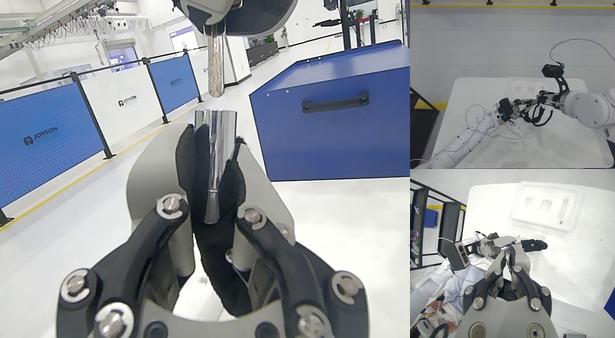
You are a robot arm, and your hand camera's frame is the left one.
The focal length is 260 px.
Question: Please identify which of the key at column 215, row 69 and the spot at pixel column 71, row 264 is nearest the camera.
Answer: the key at column 215, row 69

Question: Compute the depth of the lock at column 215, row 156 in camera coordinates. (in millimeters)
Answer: 115 mm

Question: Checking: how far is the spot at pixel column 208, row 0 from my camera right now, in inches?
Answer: 3.9 in

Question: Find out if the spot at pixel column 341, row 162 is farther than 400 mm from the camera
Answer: yes

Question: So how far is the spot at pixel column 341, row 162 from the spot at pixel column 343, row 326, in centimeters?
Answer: 63.0 cm

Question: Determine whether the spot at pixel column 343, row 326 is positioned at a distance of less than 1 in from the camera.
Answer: no

